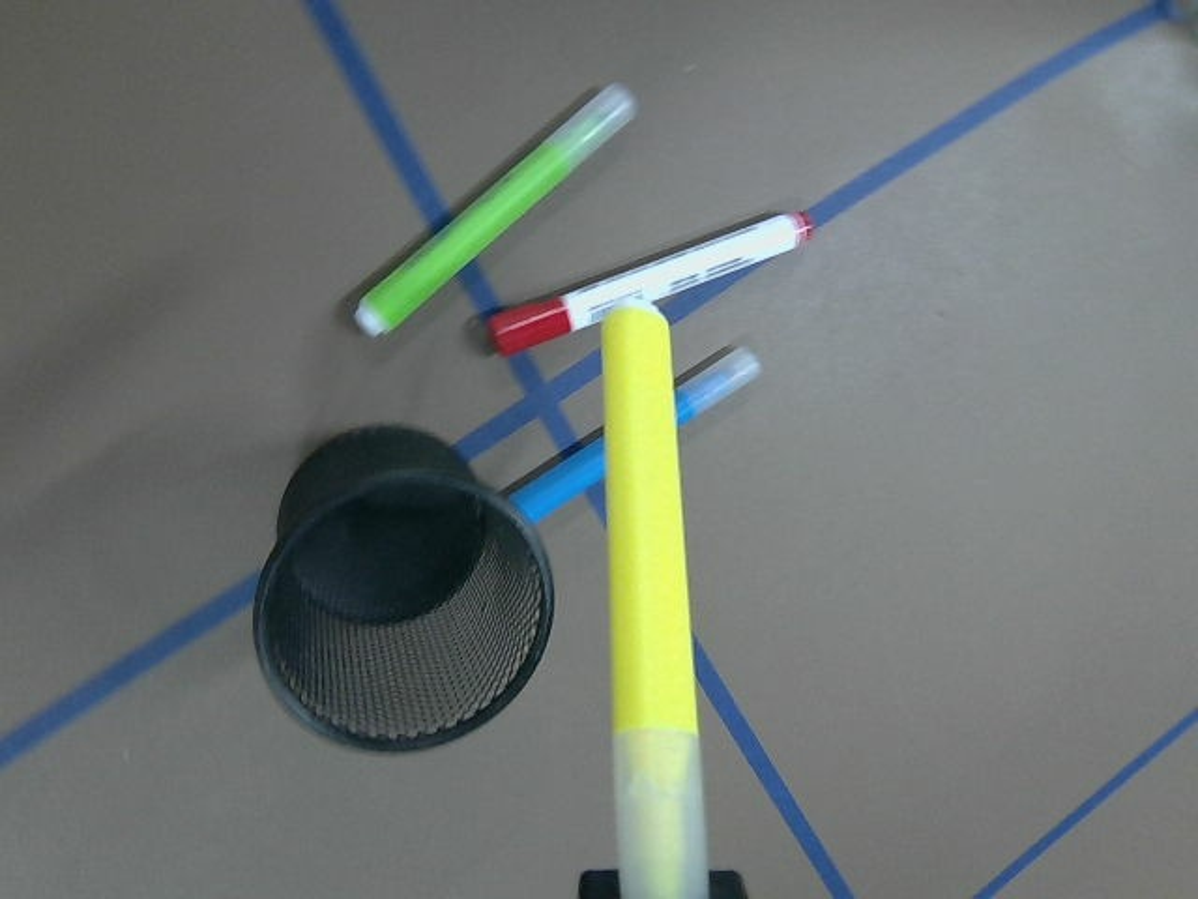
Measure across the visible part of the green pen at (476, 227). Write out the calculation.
Actual size ≈ 14.0 cm
Edge pixels: (362, 326), (630, 95)
Size in the image = √((630 - 362)² + (326 - 95)²) = 354 px
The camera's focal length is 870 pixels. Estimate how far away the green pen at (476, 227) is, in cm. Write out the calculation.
Distance from the camera = focal length · actual size / size in the image = 870 · 14.0 / 354 = 34.4 cm
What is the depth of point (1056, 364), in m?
0.445
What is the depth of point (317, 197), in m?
0.321
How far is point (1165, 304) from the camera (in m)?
0.460
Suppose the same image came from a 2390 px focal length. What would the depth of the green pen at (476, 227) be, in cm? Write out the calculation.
Distance from the camera = focal length · actual size / size in the image = 2390 · 14.0 / 354 = 94.5 cm
